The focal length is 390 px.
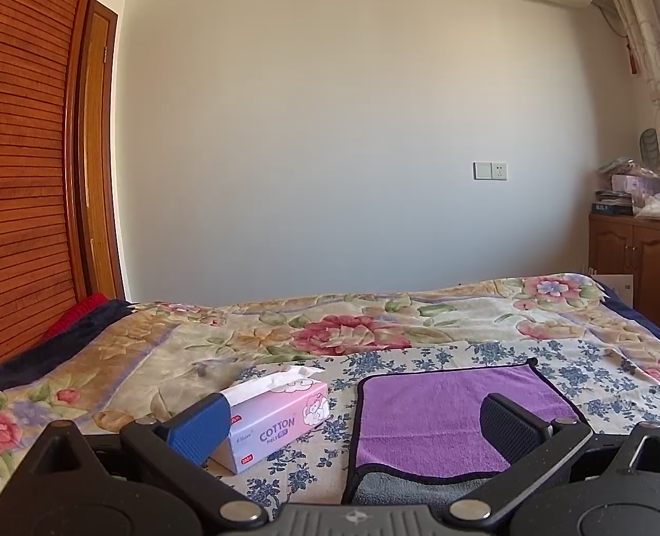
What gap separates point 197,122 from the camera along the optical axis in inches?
71.22

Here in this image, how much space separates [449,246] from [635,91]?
5.003ft

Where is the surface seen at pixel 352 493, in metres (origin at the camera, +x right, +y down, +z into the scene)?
(0.017, 0.194, 0.295)

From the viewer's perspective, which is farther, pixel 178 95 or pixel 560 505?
pixel 178 95

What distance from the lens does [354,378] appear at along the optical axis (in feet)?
2.008

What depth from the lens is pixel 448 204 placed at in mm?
1813

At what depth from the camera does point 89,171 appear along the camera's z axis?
5.404 feet

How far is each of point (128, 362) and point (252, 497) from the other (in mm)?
485

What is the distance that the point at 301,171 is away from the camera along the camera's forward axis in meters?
1.832

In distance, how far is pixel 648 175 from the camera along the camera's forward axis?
137.1 cm

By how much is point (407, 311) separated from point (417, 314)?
31 mm

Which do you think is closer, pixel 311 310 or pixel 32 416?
pixel 32 416

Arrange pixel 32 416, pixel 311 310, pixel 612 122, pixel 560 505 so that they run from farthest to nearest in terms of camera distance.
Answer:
pixel 612 122 > pixel 311 310 > pixel 32 416 > pixel 560 505

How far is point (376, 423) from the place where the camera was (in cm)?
45.5

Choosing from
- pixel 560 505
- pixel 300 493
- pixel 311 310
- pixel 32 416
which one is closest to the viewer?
pixel 560 505

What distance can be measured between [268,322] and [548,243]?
5.073 feet

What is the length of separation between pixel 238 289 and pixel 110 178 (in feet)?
3.105

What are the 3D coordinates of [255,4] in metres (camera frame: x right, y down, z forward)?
(-0.413, -1.399, 1.682)

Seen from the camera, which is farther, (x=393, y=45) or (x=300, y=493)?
(x=393, y=45)

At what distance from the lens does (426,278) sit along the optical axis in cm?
188.4

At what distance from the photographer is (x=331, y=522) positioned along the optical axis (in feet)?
0.177

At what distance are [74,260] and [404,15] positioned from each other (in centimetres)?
180.4

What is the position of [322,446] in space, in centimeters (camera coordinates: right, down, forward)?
(-1.0, 20.7, 41.9)
